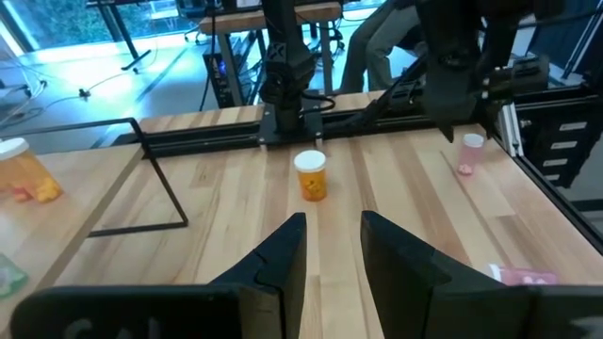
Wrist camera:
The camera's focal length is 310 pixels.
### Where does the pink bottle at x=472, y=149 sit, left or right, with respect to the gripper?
Confirmed: right.

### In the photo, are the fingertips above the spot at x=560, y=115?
No.

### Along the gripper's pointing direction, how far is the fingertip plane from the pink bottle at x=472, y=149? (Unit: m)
Around 0.335 m forward.

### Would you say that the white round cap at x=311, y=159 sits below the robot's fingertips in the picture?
No.

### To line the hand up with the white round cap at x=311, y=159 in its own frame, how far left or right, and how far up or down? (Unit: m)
It's 0.002 m left and 0.078 m down in the gripper's frame.

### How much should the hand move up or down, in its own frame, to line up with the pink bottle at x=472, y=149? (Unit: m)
The up/down move of the end effector in its own frame that lines it up with the pink bottle at x=472, y=149 is 0.065 m down.

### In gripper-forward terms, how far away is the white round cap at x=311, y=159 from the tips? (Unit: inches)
Something like 12.8 in.

